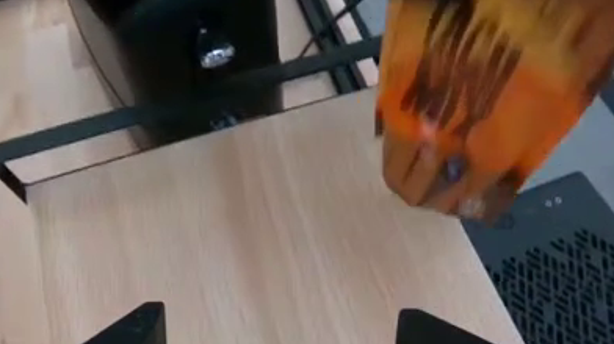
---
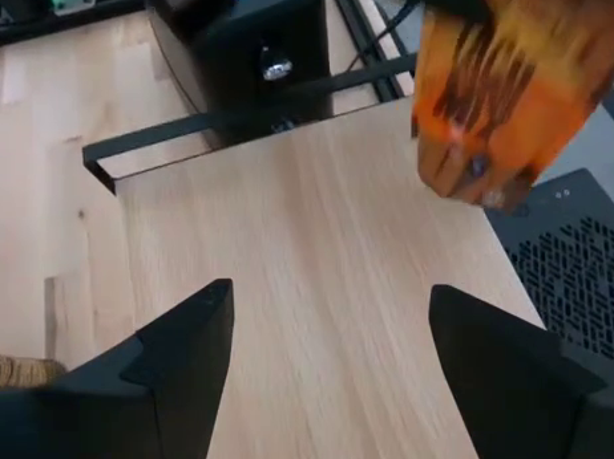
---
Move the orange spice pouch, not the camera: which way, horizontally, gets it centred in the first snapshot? Left
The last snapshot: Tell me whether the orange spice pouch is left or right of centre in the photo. Right
